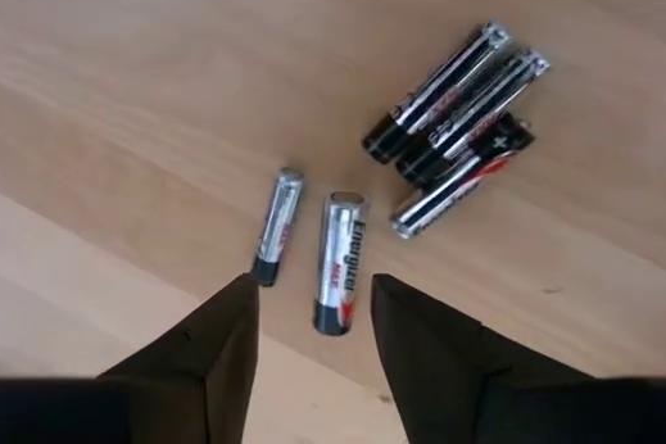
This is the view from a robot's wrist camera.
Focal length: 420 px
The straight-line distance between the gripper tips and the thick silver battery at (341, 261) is 2.1 centimeters.
